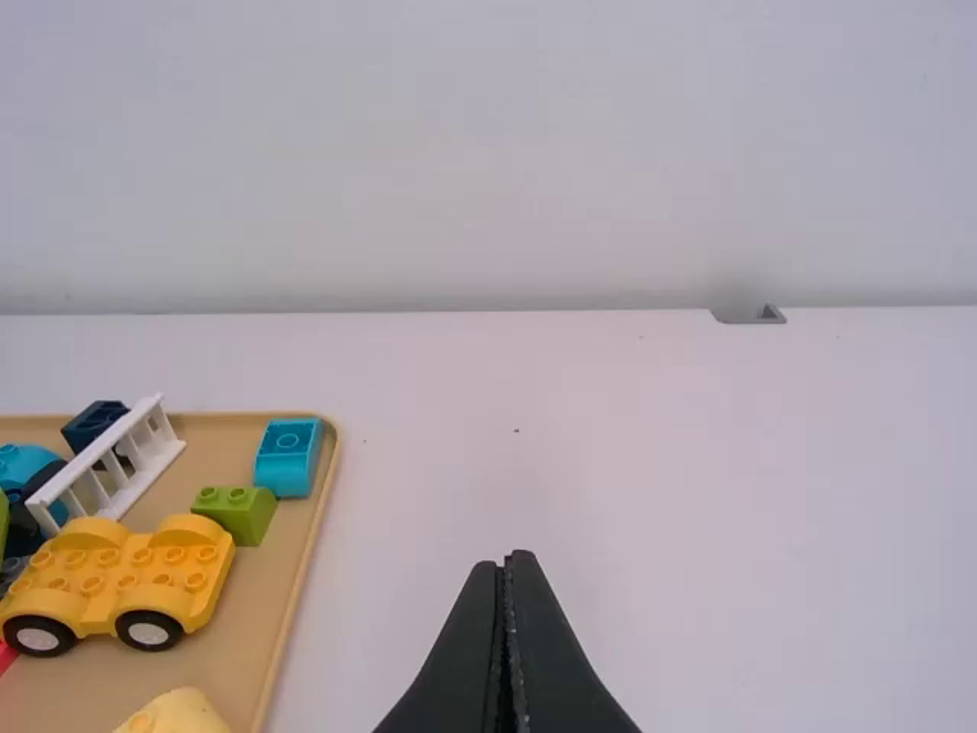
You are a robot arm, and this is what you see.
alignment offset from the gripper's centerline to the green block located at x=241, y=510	left: 140 millimeters / down: 134 millimeters
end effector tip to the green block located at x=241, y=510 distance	267 millimeters
